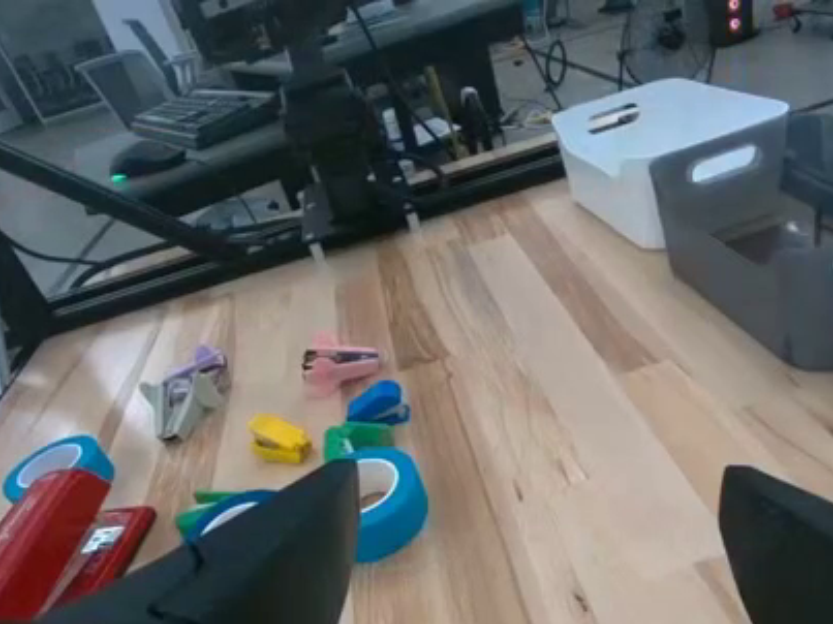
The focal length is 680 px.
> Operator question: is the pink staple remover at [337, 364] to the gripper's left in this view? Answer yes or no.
yes
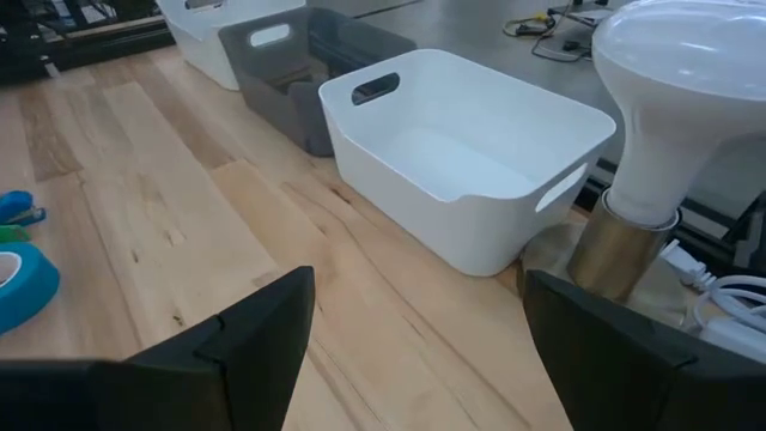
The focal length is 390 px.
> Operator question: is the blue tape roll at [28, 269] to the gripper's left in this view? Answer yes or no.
yes
